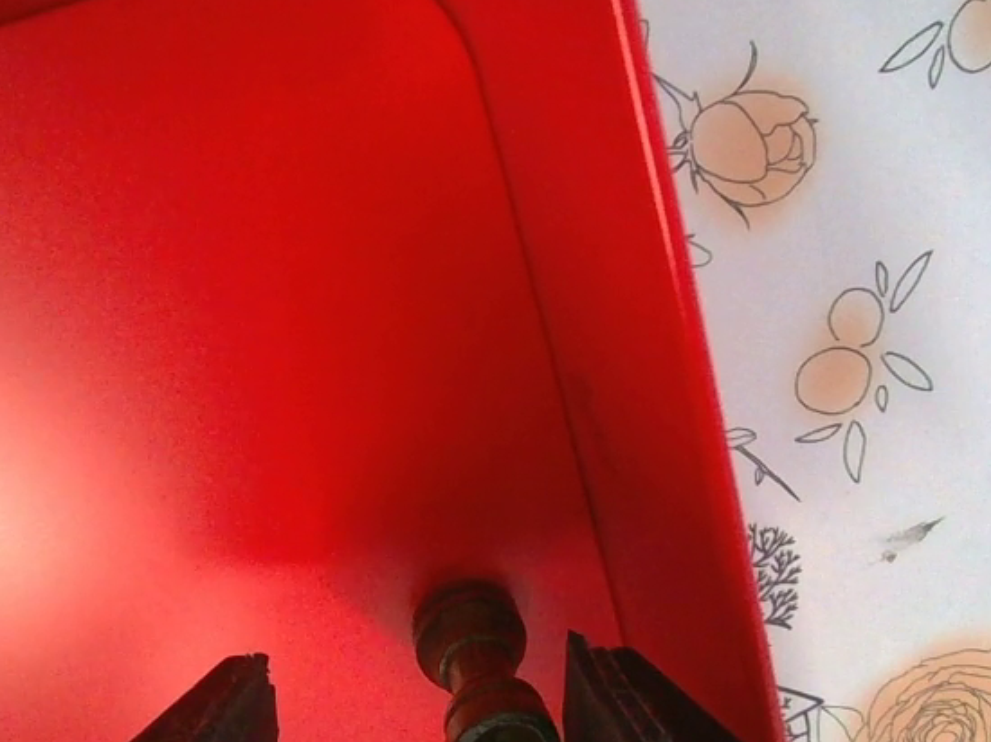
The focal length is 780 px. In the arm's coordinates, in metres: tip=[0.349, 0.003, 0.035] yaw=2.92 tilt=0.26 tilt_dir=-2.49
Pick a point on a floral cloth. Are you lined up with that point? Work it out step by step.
Floral cloth: pixel (925, 132)
Going straight down, the gripper lands at: (417, 625)
Offset right in the image ≈ 0.077 m
Offset up in the image ≈ 0.069 m
Image right, in the arm's axes = (cos(yaw), sin(yaw)) = (cos(2.92), sin(2.92)) = (-0.976, 0.220)
Image up, in the arm's axes = (-sin(yaw), cos(yaw)) = (-0.220, -0.976)
Move = offset right · image right + offset up · image up = 0.077 · (-0.976, 0.220) + 0.069 · (-0.220, -0.976) = (-0.090, -0.050) m
New position = tip + move = (0.349, 0.003) + (-0.090, -0.050) = (0.259, -0.047) m
Distance to move = √((-0.090)² + (-0.050)²) = 0.103 m
Lined up (within 0.02 m)? 0.103 ≥ 0.02, so no
